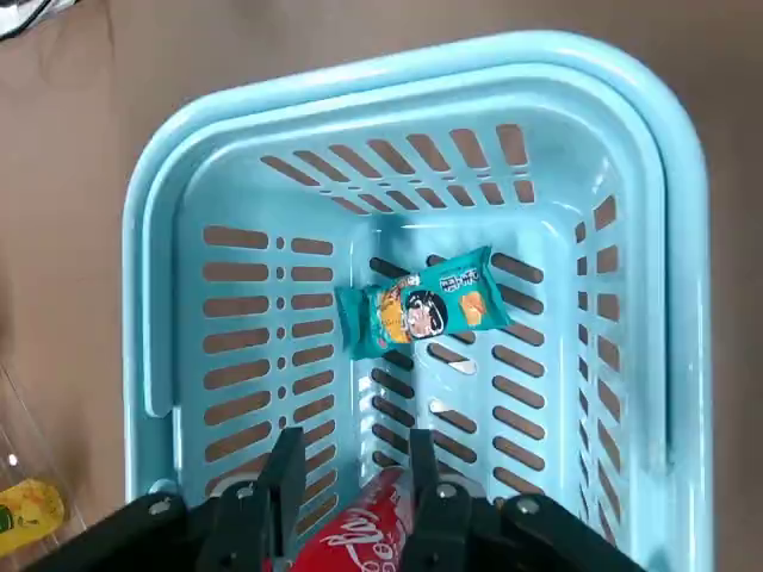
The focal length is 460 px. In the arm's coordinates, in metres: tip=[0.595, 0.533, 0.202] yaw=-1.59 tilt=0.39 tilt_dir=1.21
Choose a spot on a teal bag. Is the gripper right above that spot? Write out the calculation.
Teal bag: pixel (451, 297)
Spot straight below the gripper: (469, 365)
Offset right in the picture ≈ -0.005 m
Offset up in the picture ≈ 0.050 m
Picture right, in the arm's axes = (cos(yaw), sin(yaw)) = (cos(-1.59), sin(-1.59)) = (-0.019, -1.000)
Picture up, in the arm's axes = (-sin(yaw), cos(yaw)) = (1.000, -0.019)
Move = offset right × picture right + offset up × picture up = -0.005 × (-0.019, -1.000) + 0.050 × (1.000, -0.019) = (0.050, 0.004) m
Goal = tip + move = (0.595, 0.533) + (0.050, 0.004) = (0.645, 0.537) m
Distance to move = √(0.050² + 0.004²) = 0.050 m
Lined up (within 0.02 m)? 0.050 ≥ 0.02, so no
